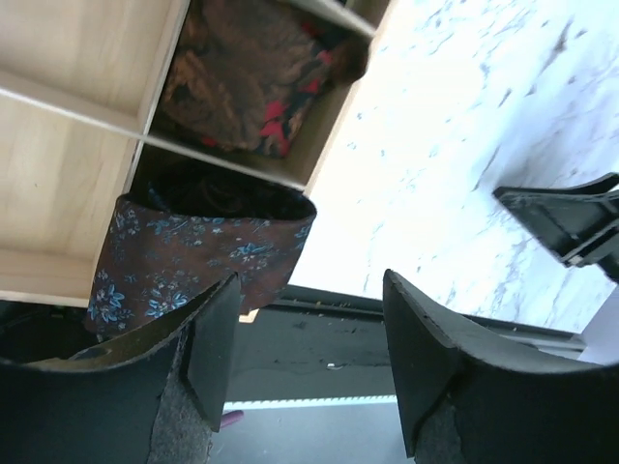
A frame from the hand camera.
| estimated depth of point (211,419) | 11 centimetres |
| 3D dist point (223,362) to point (110,254) | 11 centimetres |
| point (110,254) or point (534,87) nearer camera | point (110,254) |
| distance point (469,350) to point (534,87) | 40 centimetres |
| point (211,419) distance from point (406,190) | 31 centimetres |
| point (223,362) depth value | 12 centimetres |
| farthest of point (139,308) and point (469,350) | point (139,308) |
| viewer distance to point (406,190) | 37 centimetres |
